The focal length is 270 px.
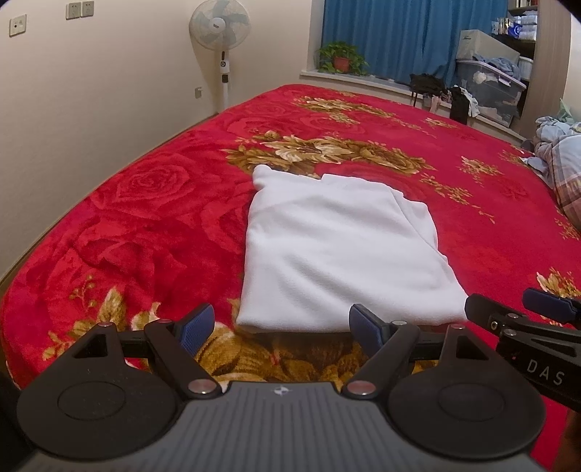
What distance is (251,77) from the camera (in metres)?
1.833

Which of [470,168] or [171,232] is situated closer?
[171,232]

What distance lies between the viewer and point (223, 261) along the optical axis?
1.010 feet

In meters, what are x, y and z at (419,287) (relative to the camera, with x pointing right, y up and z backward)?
(0.145, -0.048, -0.259)

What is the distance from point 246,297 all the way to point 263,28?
2.128m

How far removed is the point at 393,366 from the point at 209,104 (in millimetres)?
2322

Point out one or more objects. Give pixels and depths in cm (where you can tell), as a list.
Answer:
- standing fan (219, 32): 140.4 cm
- red floral blanket (145, 217): 36.0 cm
- crumpled plaid quilt (562, 167)
- white garment (337, 250): 27.0 cm
- potted plant (341, 58): 184.8 cm

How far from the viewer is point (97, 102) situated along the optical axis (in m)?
0.984

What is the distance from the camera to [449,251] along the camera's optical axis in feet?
1.169

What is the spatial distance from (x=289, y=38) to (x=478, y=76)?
58.94 inches

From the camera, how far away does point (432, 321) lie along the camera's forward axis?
238 millimetres

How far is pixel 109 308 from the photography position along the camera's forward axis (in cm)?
24.6

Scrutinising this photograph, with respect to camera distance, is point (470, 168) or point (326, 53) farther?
point (326, 53)

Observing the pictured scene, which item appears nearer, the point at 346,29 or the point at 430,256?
the point at 430,256

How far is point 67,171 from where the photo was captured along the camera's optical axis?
95.0 centimetres

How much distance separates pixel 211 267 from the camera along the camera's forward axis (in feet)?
0.979

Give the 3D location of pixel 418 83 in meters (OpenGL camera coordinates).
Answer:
(1.054, 1.241, -1.649)

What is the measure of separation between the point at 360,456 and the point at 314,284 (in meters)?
0.207
